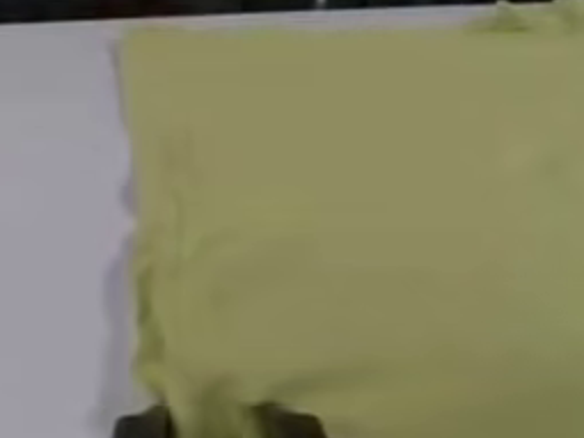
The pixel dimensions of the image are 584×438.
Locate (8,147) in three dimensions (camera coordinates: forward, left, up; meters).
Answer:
(0.390, 0.153, 0.038)

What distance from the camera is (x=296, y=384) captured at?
266 mm

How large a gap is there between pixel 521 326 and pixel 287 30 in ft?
1.115

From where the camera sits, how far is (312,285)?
29.8cm

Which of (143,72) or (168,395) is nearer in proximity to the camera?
(168,395)

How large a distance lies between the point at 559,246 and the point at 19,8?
3.543 feet

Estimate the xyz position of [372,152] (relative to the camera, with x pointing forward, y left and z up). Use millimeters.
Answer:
(403, -39, 34)

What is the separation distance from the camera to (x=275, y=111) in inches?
17.27

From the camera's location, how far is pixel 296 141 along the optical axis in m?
0.408

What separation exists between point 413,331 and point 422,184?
103 mm

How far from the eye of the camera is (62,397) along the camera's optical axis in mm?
243

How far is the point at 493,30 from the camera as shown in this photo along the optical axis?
22.93 inches

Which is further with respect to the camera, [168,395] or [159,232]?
[159,232]

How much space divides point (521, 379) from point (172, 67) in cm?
30.1

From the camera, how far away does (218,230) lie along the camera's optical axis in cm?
32.5

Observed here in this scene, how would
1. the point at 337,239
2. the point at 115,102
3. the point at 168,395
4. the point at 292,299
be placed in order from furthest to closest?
the point at 115,102 > the point at 337,239 > the point at 292,299 > the point at 168,395

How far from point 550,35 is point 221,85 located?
0.250m

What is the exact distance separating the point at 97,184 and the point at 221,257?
9.4cm

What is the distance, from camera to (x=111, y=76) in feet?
1.587

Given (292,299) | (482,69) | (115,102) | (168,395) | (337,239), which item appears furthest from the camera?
(482,69)

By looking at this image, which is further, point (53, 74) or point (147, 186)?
point (53, 74)

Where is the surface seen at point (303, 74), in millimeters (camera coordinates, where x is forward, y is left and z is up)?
(486, -5, 90)

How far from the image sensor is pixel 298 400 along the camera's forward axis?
262 mm
